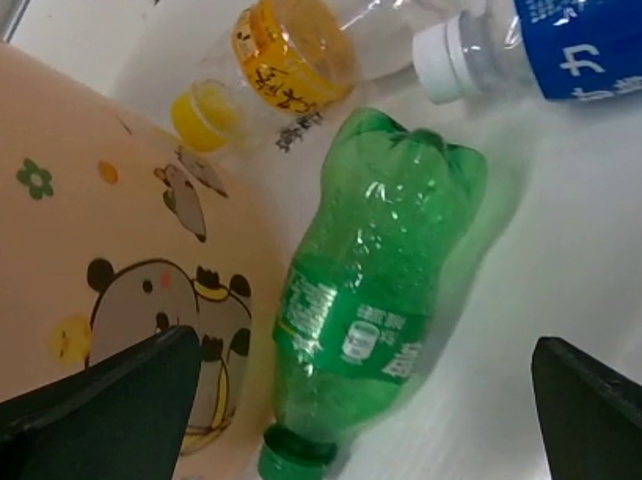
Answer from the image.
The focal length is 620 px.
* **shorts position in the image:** no shorts visible
* **fingers to the green bottle at pixel [382, 273] forward along the gripper's axis:** 6 cm
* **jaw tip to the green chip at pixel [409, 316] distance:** no green chip in view
